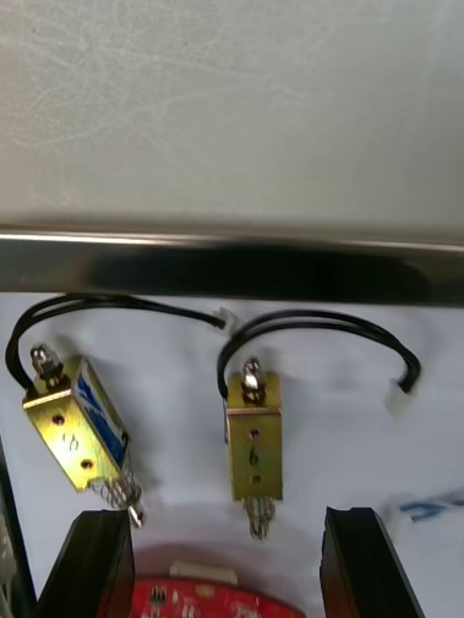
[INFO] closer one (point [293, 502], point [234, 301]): Point [234, 301]
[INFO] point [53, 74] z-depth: 10 centimeters
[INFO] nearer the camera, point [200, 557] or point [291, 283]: Point [291, 283]
